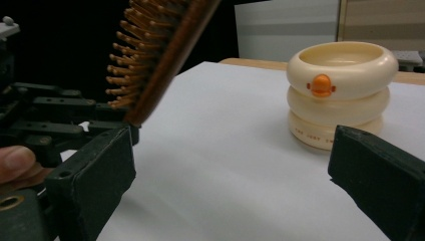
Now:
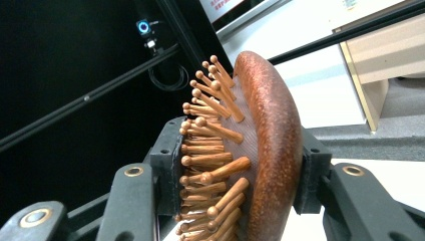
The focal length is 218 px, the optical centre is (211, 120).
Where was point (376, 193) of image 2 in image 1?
on the gripper
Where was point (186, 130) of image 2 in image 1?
moved
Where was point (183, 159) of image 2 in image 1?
moved
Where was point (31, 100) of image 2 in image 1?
out of view
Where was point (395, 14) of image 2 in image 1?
out of view
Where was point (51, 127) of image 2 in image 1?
out of view
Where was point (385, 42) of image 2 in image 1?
[380, 12]
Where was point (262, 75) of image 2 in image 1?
moved
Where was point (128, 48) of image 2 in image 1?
out of view
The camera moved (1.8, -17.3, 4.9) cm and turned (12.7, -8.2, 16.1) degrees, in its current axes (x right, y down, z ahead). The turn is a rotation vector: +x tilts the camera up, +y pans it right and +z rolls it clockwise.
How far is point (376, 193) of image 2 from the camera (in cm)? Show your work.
Same point in image 1: it moves with the camera, so can't triangulate
Estimated depth ≈ 6.5 cm
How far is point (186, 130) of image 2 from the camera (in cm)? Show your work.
Same point in image 1: it moved, so can't triangulate
Estimated depth ≈ 10.5 cm
